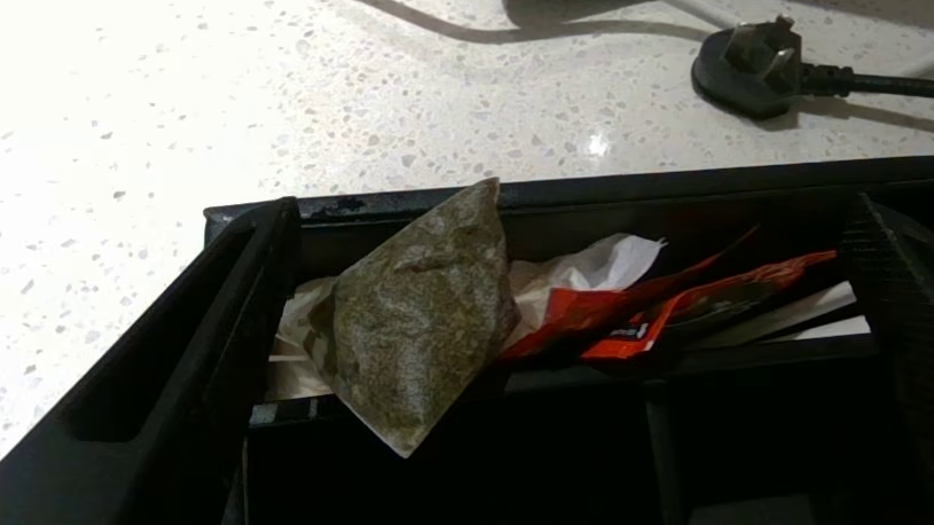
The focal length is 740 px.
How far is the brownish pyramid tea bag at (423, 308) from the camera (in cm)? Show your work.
Actual size ≈ 4.2 cm
Opposite edges: (343, 402), (499, 221)
Size in pixels = √((499 - 343)² + (402 - 221)²) = 239 px
Distance from the camera = focal length × actual size / size in pixels = 740 × 4.2 / 239 = 13.0 cm
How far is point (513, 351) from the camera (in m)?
0.137
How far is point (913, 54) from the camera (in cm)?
31.1
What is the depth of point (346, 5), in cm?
28.6
